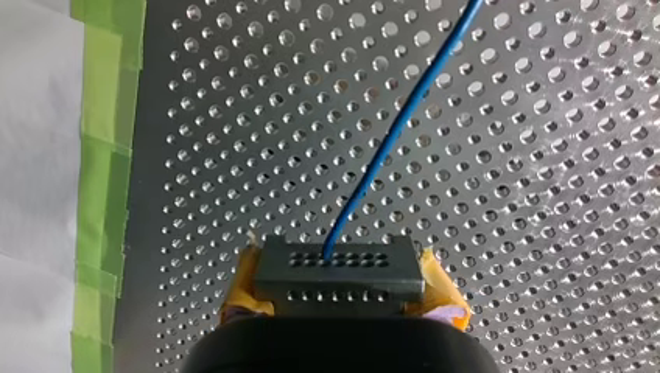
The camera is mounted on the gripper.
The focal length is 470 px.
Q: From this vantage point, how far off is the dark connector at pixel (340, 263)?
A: 12.3 cm.
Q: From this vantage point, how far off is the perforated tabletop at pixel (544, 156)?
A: 29.8 cm.
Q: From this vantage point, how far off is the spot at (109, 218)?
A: 38.0 cm.
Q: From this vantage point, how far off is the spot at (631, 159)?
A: 29.0 cm.
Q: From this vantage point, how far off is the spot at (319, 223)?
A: 34.9 cm.
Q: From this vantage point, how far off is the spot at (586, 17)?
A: 25.8 cm.
